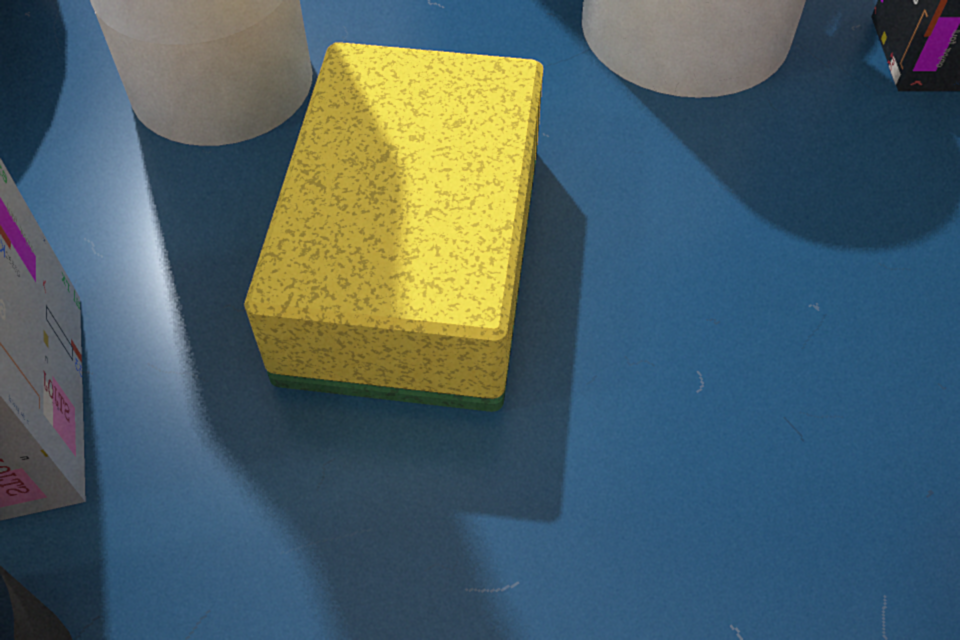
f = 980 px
Of the surface at <470, 231> and the surface at <673, 204>, which has the smaller depth? Tell me briefly. -> That would be the surface at <470, 231>.
Of the surface at <650, 289> and the surface at <335, 340>, which has the smaller depth? Tell me briefly. -> That would be the surface at <335, 340>.
Of the surface at <519, 89> and the surface at <46, 348>, which has the smaller depth? Tell me briefly. -> That would be the surface at <46, 348>.
How far away does the surface at <464, 122> sit from the point where this was shot? Tell me briefly. -> About 263 millimetres.
For this image, is the sponge at <402, 229> less than 100 millimetres away from the camera? -> No.
